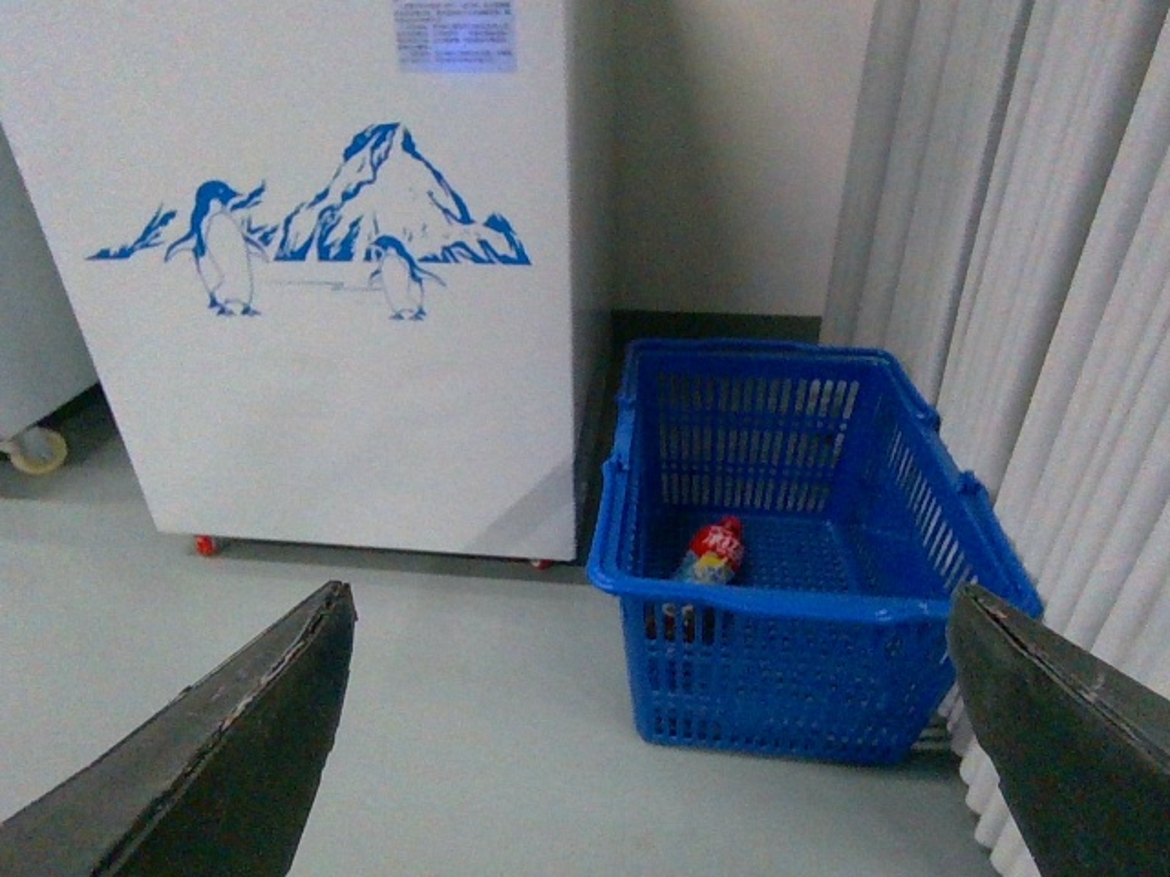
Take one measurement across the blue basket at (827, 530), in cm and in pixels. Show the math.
Real size ≈ 33.5 cm
Edges: (595, 530), (1025, 572)
Size in pixels = √((1025 − 595)² + (572 − 530)²) = 432 px
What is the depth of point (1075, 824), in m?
0.078
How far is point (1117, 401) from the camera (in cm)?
45.9
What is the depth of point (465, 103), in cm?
60.7
